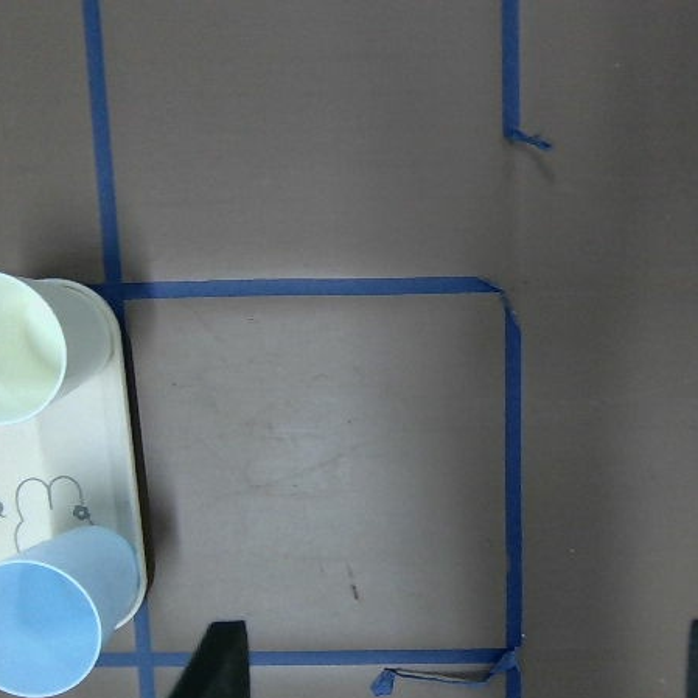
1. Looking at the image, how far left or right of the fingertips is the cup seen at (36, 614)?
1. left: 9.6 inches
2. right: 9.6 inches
1. left: 9.6 inches
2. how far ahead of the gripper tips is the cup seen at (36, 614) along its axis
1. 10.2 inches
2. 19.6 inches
1. 10.2 inches
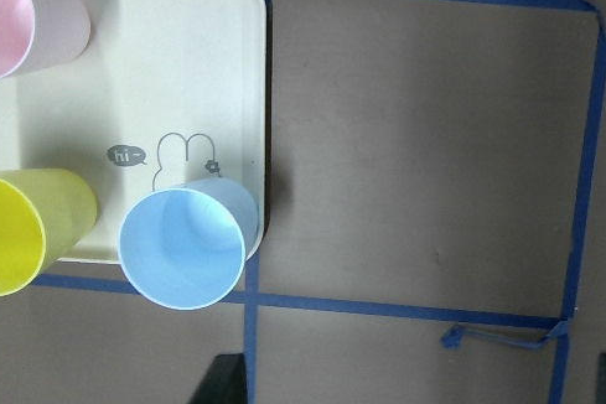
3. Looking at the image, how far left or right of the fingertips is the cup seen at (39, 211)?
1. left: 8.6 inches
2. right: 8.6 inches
1. left: 8.6 inches
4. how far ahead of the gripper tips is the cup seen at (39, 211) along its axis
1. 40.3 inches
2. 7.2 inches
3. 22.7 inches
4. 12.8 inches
2. 7.2 inches
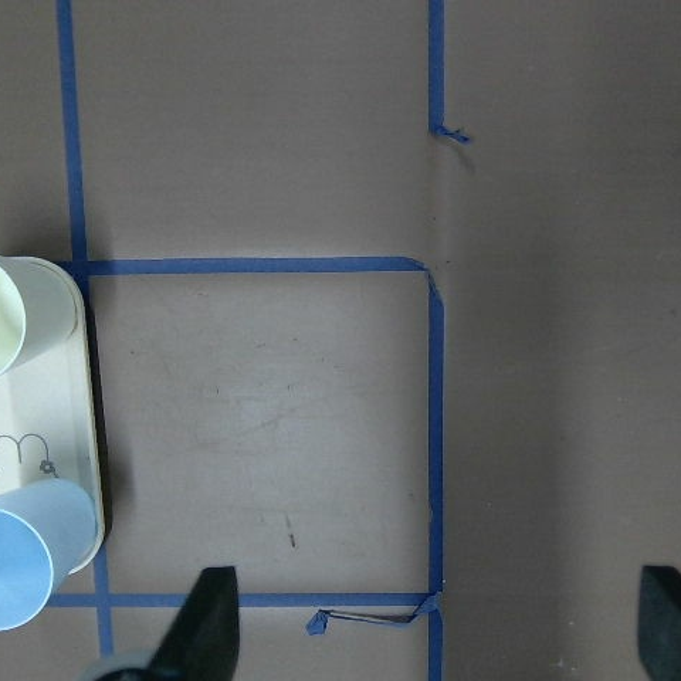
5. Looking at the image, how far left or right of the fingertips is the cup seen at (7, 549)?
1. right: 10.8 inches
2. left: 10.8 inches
2. left: 10.8 inches
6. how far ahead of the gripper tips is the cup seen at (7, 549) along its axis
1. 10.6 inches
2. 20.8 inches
1. 10.6 inches
